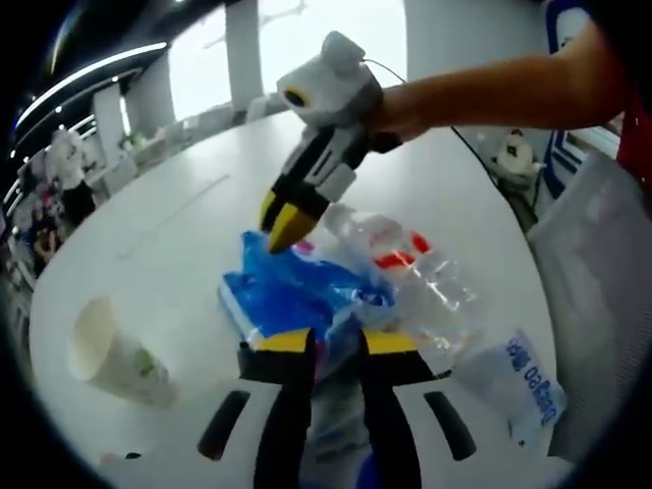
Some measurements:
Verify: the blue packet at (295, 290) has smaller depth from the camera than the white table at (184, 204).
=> yes
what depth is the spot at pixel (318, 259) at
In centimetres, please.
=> Roughly 21.9 cm from the viewpoint.
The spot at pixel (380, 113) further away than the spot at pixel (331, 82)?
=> yes
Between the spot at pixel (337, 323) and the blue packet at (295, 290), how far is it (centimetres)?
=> Just about 5.2 cm.
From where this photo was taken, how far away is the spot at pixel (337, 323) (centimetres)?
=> About 11.2 cm.
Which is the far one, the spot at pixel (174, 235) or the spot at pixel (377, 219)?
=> The spot at pixel (174, 235) is the farther one.
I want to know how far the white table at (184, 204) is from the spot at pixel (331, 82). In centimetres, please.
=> About 35.2 cm apart.
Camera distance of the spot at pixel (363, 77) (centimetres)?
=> It's 14.3 cm away.
